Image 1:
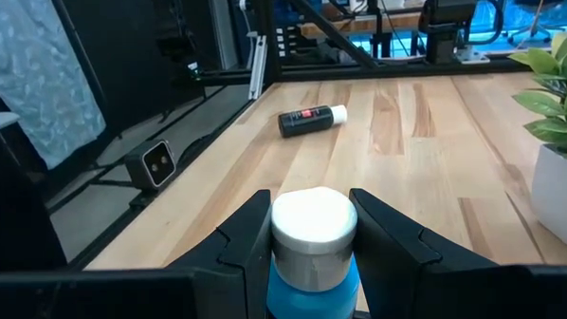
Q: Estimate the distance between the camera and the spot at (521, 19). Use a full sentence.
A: In camera coordinates, the spot at (521, 19) has a depth of 12.2 ft.
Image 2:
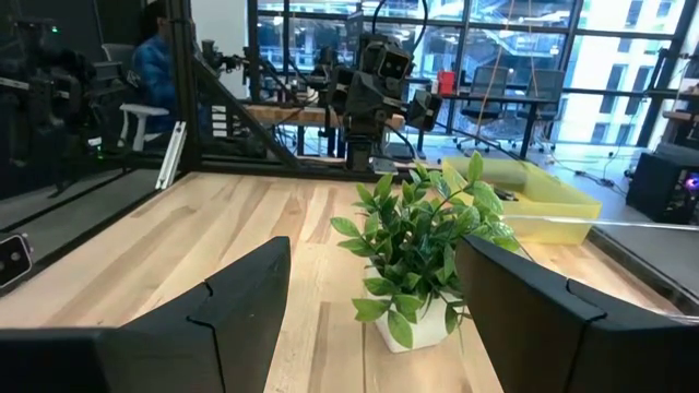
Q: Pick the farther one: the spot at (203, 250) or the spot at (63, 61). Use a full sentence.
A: Comparing the spot at (203, 250) with the spot at (63, 61), the object at greater depth is the spot at (63, 61).
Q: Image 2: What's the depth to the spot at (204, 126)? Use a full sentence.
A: The spot at (204, 126) has a depth from the camera of 2.5 ft.
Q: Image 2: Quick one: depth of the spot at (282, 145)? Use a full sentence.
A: The estimated depth of the spot at (282, 145) from the camera is 2.5 ft.
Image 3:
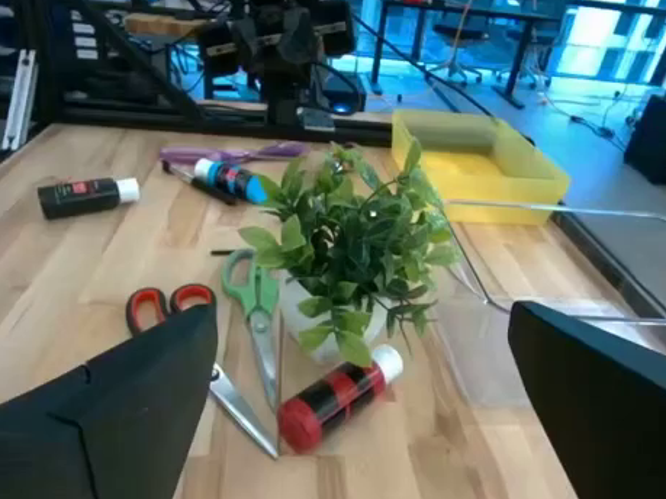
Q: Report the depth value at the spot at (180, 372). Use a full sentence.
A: The camera is separated from the spot at (180, 372) by 0.3 ft.
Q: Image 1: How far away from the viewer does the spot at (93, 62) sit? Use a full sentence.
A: The spot at (93, 62) has a depth from the camera of 7.7 ft.
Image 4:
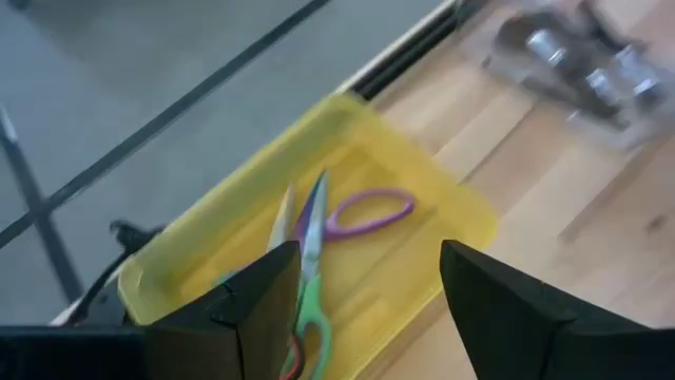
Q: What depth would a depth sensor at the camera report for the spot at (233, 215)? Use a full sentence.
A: The picture puts the spot at (233, 215) at a depth of 1.1 ft.
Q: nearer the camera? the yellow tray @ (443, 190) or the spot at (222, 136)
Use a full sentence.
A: Comparing the yellow tray @ (443, 190) and the spot at (222, 136), the smaller distance from the camera belongs to the yellow tray @ (443, 190).
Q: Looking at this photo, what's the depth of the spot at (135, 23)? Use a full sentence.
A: The spot at (135, 23) lies at roughly 6.0 ft from the camera.
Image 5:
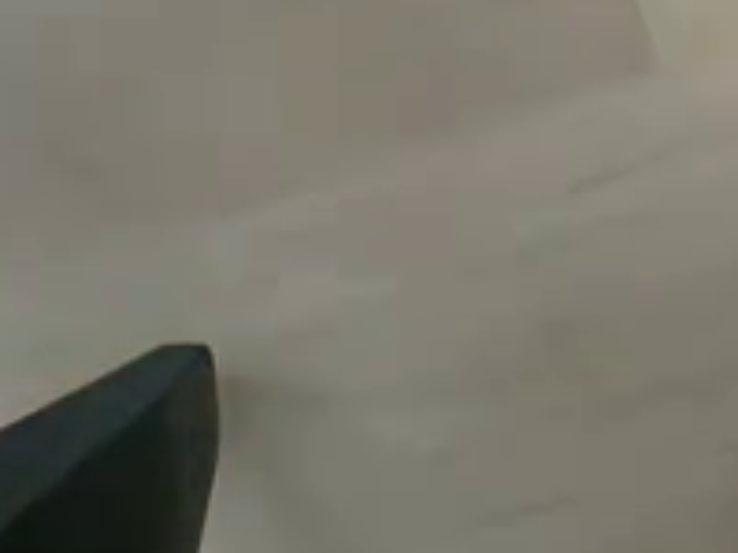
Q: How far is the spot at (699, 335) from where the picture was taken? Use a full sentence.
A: The depth at the spot at (699, 335) is 0.4 ft.
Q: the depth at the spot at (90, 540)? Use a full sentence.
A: The depth of the spot at (90, 540) is 0.3 ft.
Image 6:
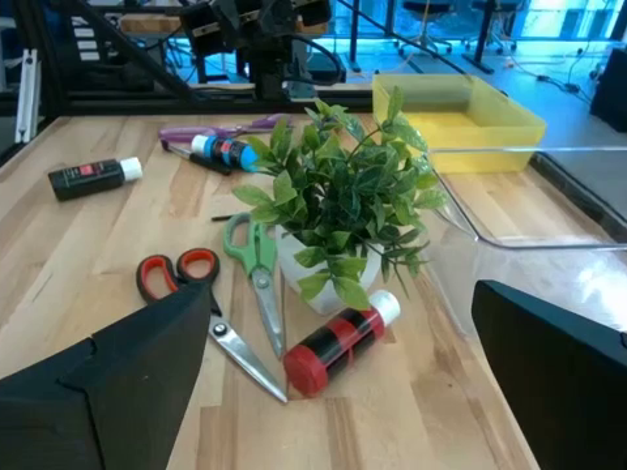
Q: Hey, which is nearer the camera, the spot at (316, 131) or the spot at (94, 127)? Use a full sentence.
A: Between the spot at (316, 131) and the spot at (94, 127), the one closer to the camera is the spot at (316, 131).
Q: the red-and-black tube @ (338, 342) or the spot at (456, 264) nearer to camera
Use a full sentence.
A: Looking at the red-and-black tube @ (338, 342) and the spot at (456, 264), what sits nearer the lens is the red-and-black tube @ (338, 342).
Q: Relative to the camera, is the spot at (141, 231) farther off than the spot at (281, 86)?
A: No
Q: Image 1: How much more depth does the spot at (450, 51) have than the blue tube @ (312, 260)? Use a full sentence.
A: The camera's distance to the spot at (450, 51) is greater than its distance to the blue tube @ (312, 260) by 1.7 ft.
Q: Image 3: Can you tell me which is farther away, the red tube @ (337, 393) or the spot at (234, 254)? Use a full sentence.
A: Between the red tube @ (337, 393) and the spot at (234, 254), the more distant from the lens is the spot at (234, 254).
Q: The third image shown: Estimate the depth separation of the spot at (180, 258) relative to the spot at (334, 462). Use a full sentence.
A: The camera's distance to the spot at (180, 258) is greater than its distance to the spot at (334, 462) by 0.5 ft.
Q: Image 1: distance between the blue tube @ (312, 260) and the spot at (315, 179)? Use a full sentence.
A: Measured in 3D, the distance from the blue tube @ (312, 260) to the spot at (315, 179) is 0.9 ft.
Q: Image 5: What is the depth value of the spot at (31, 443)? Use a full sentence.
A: In camera coordinates, the spot at (31, 443) has a depth of 0.3 ft.
